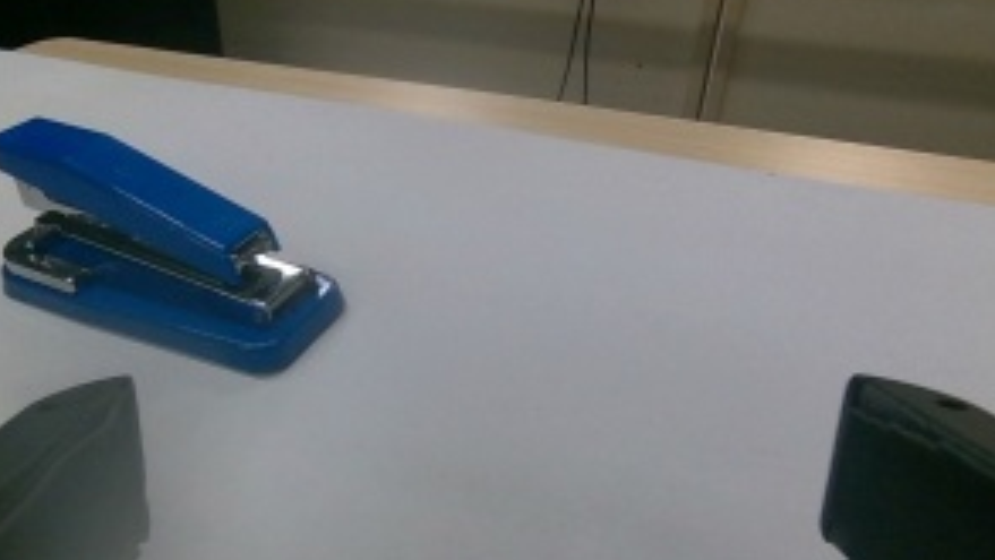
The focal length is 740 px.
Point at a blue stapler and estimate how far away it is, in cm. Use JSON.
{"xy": [144, 259], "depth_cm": 25.6}
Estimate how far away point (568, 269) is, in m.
0.28
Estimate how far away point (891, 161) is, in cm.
39.0
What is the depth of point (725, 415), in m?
0.22
